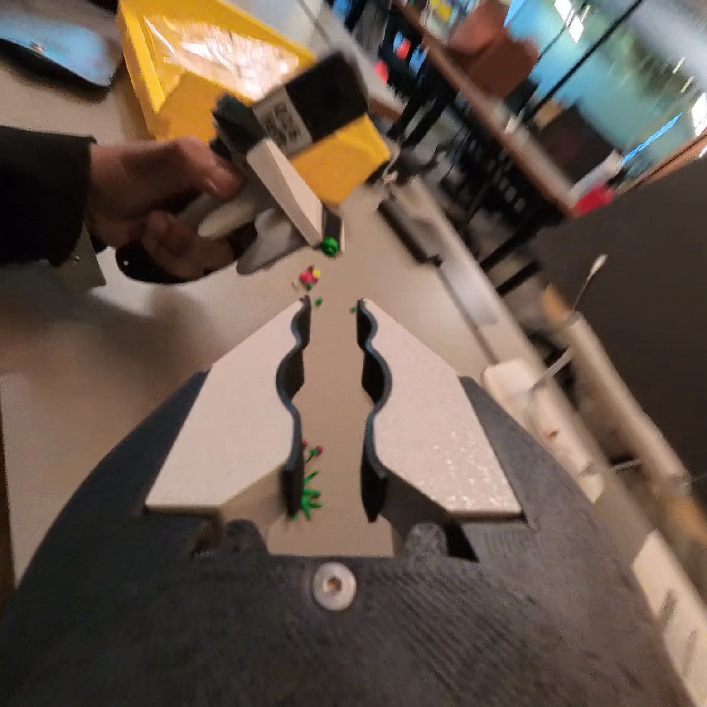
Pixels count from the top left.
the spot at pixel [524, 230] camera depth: 2052 mm
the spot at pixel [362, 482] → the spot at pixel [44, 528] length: 217 mm
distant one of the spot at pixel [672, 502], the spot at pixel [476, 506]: the spot at pixel [672, 502]
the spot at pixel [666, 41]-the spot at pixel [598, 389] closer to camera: the spot at pixel [598, 389]
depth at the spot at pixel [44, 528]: 187 mm
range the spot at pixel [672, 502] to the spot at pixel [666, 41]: 5972 mm
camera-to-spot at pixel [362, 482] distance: 323 mm
